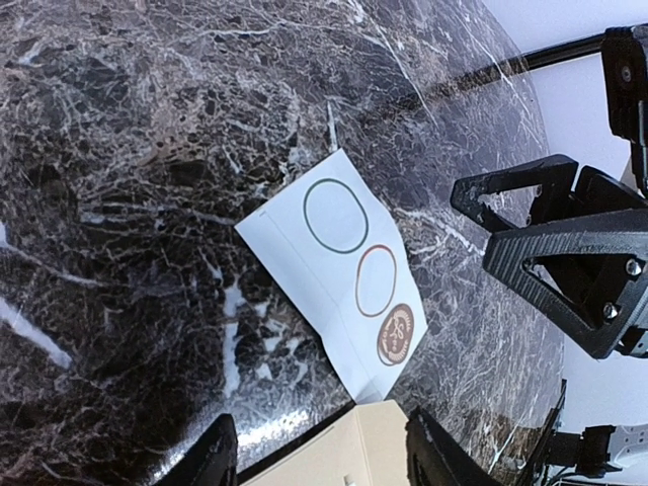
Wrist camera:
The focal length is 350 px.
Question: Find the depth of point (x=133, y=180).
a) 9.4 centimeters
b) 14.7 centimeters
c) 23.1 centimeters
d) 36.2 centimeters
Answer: a

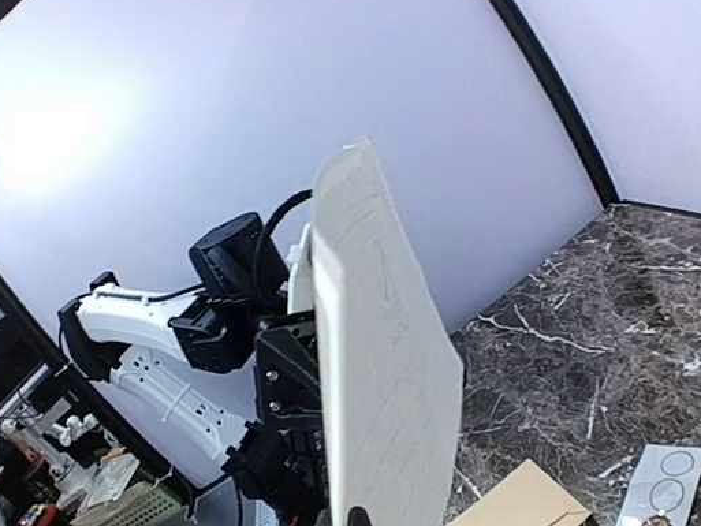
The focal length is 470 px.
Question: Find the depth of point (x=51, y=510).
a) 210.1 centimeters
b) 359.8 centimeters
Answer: a

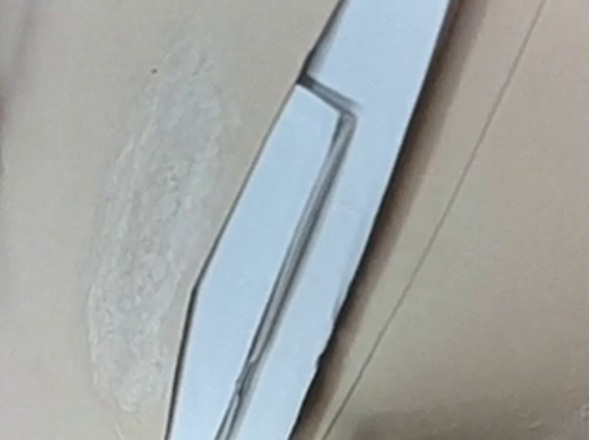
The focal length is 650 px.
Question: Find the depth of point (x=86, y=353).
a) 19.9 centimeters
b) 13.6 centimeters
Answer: b

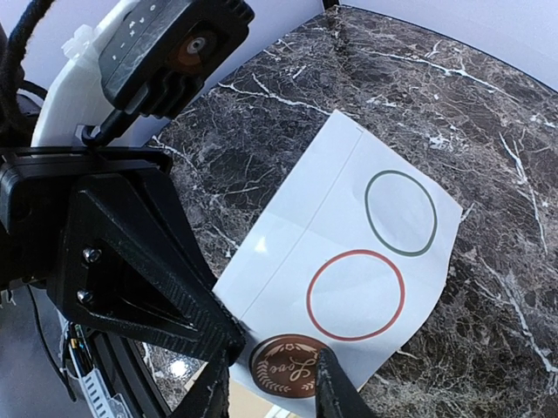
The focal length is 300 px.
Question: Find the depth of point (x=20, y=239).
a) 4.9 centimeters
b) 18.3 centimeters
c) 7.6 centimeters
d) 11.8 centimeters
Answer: c

